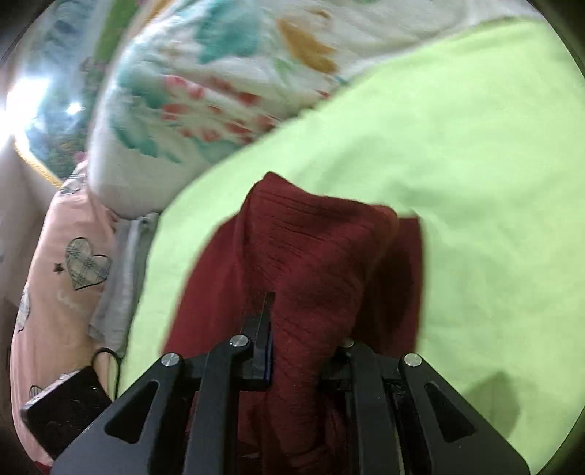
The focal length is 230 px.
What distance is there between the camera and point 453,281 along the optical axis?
0.370 feet

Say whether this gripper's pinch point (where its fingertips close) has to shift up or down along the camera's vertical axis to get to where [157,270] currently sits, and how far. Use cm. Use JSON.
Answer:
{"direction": "down", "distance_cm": 3.7}

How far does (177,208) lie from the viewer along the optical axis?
53.5 cm

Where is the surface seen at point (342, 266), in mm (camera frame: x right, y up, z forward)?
(22, -10, 91)

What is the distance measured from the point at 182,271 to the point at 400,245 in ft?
1.26

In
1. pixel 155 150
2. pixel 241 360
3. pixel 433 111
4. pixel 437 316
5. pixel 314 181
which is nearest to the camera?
pixel 241 360

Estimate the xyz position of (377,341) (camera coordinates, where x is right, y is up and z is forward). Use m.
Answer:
(0.052, -0.059, 0.117)

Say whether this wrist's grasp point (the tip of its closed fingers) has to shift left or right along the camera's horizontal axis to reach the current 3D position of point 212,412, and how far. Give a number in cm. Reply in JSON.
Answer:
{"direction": "left", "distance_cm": 2.1}

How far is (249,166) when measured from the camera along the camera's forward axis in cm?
37.7

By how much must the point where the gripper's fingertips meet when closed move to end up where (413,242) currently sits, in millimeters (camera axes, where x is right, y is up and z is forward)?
(84, 36, 10)

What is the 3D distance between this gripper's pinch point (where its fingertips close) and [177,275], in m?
0.36

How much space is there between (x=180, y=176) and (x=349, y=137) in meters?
0.45

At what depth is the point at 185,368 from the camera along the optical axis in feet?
0.22

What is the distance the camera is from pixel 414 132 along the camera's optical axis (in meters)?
0.17

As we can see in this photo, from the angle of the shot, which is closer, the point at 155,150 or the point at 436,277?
the point at 436,277

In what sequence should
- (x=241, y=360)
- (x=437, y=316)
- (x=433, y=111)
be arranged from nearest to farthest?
(x=241, y=360)
(x=437, y=316)
(x=433, y=111)

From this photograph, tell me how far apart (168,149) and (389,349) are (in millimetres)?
546

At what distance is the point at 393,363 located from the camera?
0.07m

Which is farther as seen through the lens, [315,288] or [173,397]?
[315,288]

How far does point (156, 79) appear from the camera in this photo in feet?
0.95

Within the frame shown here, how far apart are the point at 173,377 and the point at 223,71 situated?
1.379 ft

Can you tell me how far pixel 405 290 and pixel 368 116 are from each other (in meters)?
0.20

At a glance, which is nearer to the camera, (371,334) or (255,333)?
(255,333)

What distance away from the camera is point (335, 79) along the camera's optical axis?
0.963 ft

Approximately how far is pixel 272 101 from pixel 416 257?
348mm

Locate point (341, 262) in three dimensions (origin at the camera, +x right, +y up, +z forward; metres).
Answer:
(0.021, -0.009, 0.091)

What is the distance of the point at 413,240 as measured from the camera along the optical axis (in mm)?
139
